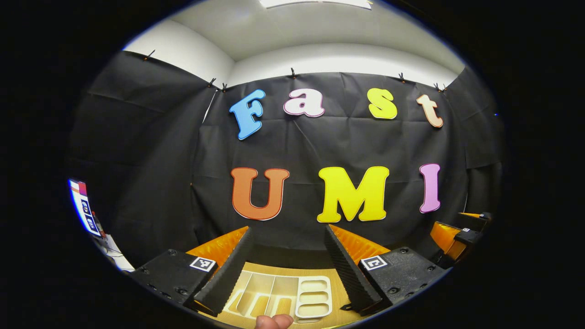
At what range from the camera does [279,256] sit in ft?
1.919

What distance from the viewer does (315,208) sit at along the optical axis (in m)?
0.590

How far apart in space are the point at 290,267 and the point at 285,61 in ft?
5.948

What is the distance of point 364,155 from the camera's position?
58.7cm

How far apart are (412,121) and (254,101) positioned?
890mm

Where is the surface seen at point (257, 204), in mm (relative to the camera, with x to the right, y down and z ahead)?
(-155, 188, 622)

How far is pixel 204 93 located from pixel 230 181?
0.689m

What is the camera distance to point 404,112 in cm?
56.7

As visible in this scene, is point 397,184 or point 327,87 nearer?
point 397,184

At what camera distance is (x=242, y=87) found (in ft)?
2.652

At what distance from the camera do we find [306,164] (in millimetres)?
623

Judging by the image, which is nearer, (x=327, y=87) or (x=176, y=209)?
(x=176, y=209)

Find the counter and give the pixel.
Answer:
(340,292)

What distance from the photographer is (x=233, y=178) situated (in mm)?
656

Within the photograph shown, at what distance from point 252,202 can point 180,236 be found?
0.482 m

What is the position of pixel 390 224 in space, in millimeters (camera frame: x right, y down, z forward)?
(474, 315, 542)

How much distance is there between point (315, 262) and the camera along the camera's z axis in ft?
1.853
